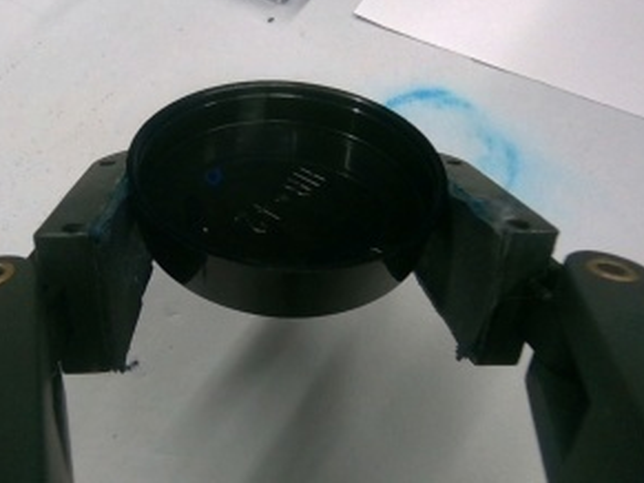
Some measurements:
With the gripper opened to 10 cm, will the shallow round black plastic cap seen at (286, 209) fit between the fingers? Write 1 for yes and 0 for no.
1

